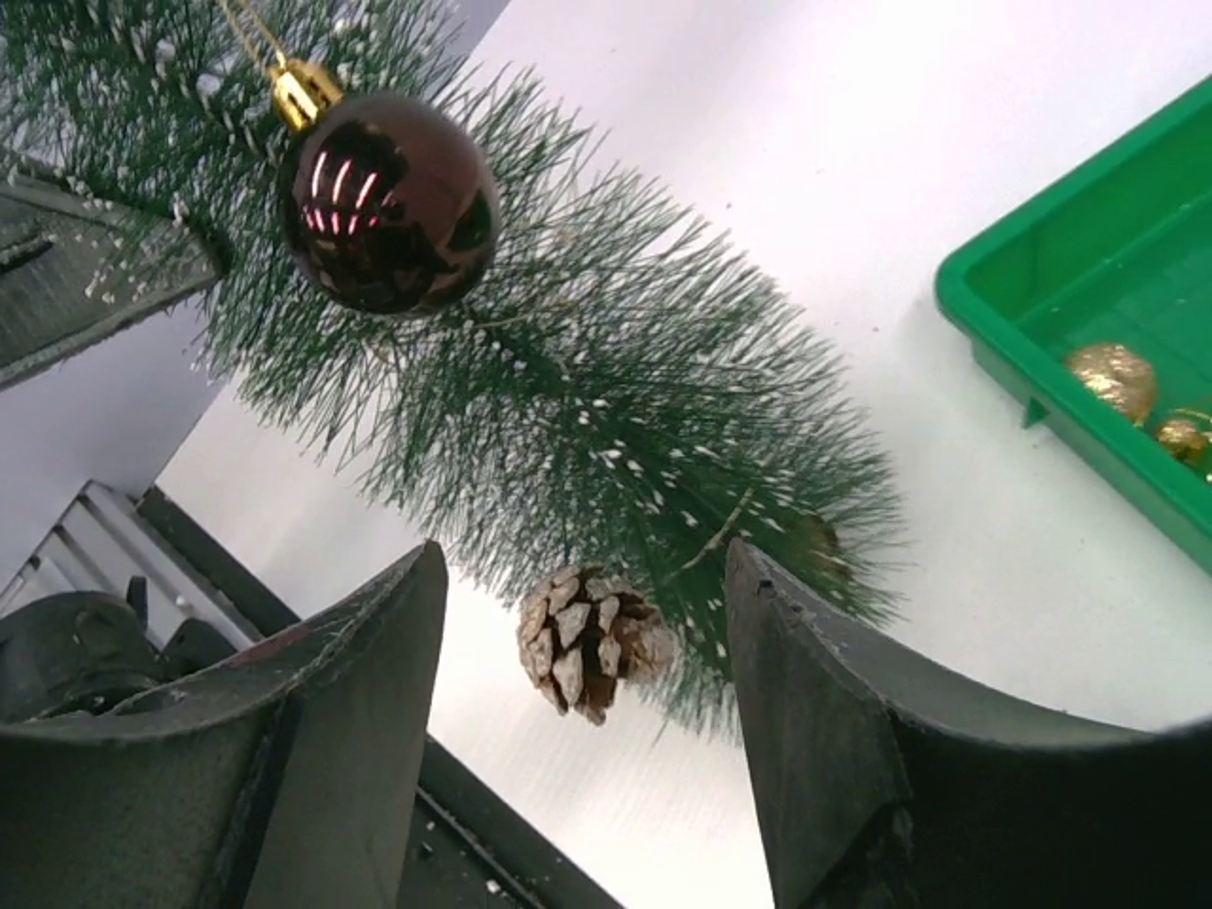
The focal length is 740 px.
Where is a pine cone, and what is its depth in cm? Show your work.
Position in the image: (591, 635)
Endpoints: (534, 684), (640, 596)
Size in pixels = sqrt((640 - 534)^2 + (684 - 596)^2) = 138 px
Physical size ≈ 3.5 cm
Depth = focal length * physical size / size in pixels = 740 * 3.5 / 138 = 18.8 cm
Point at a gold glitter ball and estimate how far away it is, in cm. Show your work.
Position in the image: (1118, 374)
Endpoints: (1083, 349), (1154, 402)
Size in pixels = sqrt((1154 - 1083)^2 + (402 - 349)^2) = 89 px
Physical size ≈ 3.3 cm
Depth = focal length * physical size / size in pixels = 740 * 3.3 / 89 = 27.4 cm
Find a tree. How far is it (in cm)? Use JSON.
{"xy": [629, 406], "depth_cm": 19.3}
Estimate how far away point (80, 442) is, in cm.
58.9
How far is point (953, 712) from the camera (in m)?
0.07
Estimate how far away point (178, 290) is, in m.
0.17
